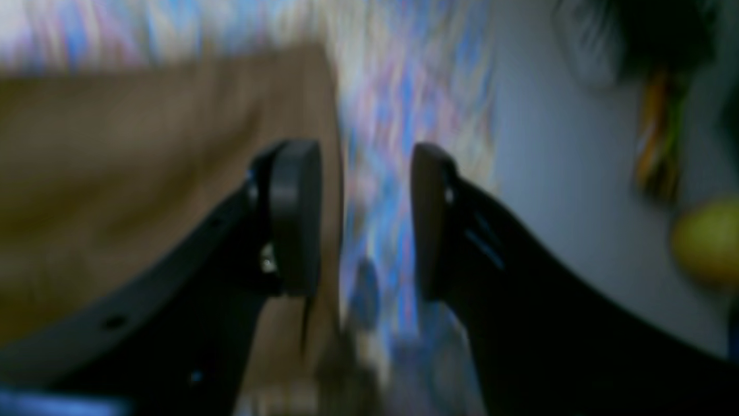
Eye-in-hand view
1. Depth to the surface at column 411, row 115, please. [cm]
29.1 centimetres.
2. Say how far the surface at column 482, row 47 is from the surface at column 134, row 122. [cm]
28.7 centimetres.
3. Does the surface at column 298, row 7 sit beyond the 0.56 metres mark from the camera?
No.
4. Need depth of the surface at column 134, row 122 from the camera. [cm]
23.7 centimetres.
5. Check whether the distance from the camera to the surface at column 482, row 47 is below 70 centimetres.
Yes.
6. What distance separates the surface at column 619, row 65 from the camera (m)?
0.357 metres.
